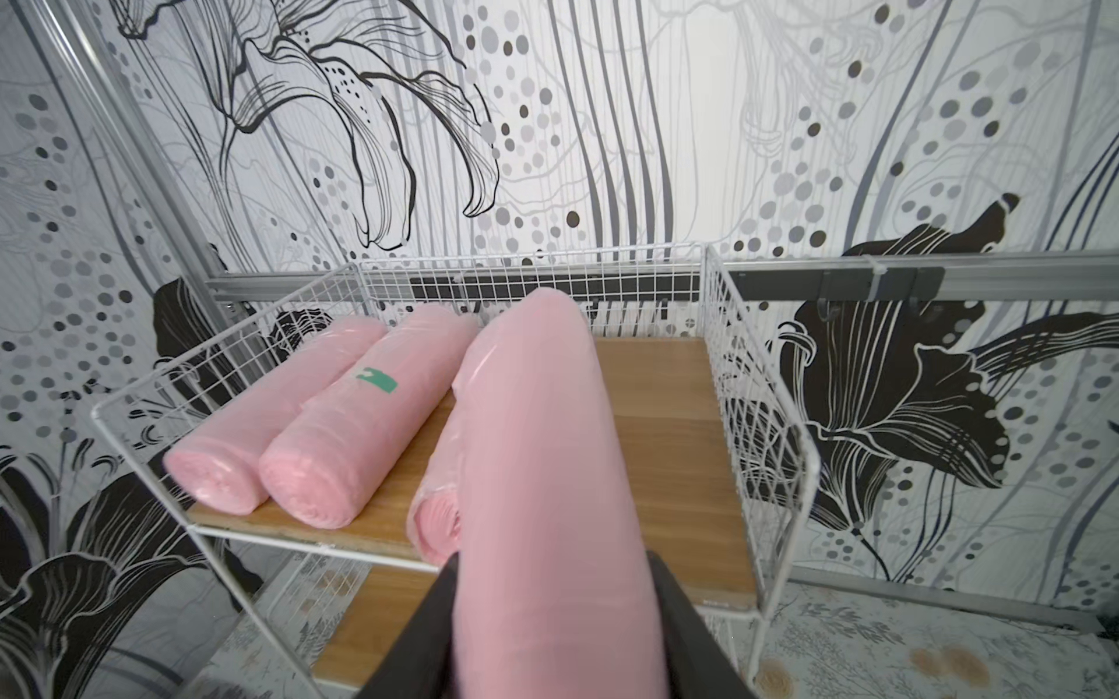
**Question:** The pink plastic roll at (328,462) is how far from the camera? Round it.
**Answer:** about 17 centimetres

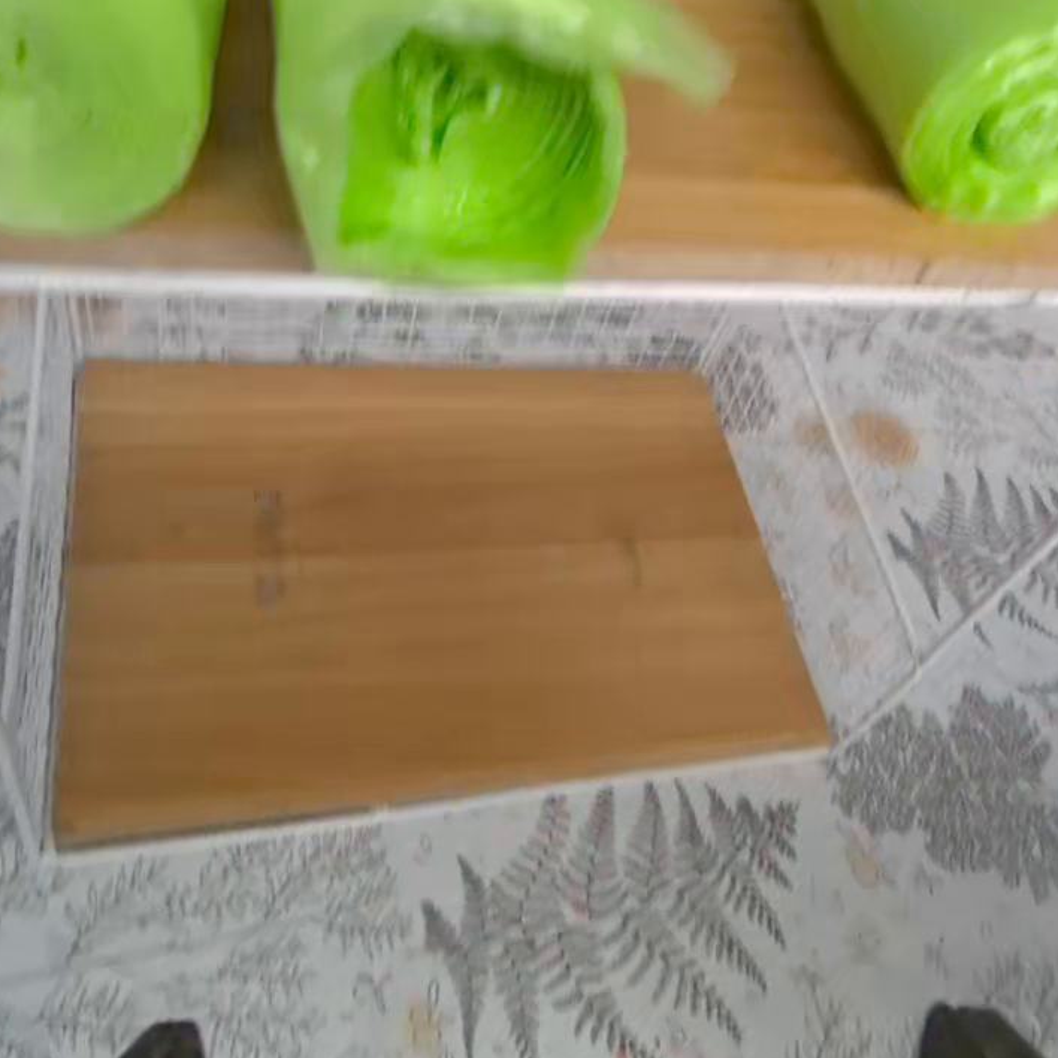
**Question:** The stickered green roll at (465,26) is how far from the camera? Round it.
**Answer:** about 12 centimetres

